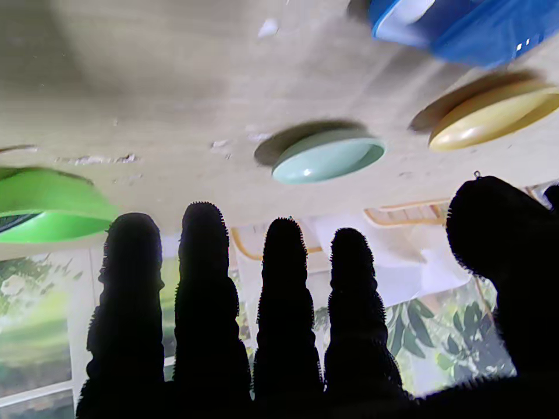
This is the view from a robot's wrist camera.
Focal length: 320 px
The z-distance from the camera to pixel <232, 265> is 62.1 cm.
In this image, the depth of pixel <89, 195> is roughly 24.3 cm.
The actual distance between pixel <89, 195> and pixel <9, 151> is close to 5.5 cm.
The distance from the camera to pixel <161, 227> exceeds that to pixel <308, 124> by 25.1 cm.
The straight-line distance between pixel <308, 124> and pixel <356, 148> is 6.6 cm.
